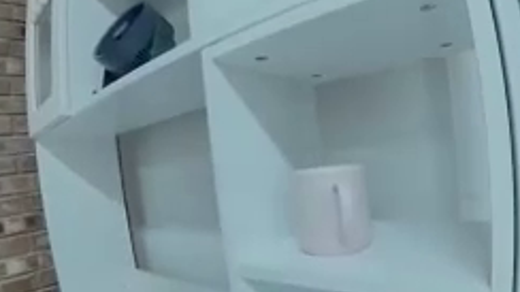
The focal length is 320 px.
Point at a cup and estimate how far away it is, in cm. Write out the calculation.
Position in the image: (329, 212)
Endpoints: (293, 209), (367, 209)
Apparent size = 367 - 293 = 74 px
Physical size: about 8.0 cm
Distance = focal length * physical size / apparent size = 320 * 8.0 / 74 = 34.6 cm
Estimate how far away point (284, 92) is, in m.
0.448
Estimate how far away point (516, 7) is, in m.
0.179
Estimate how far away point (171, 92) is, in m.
0.549
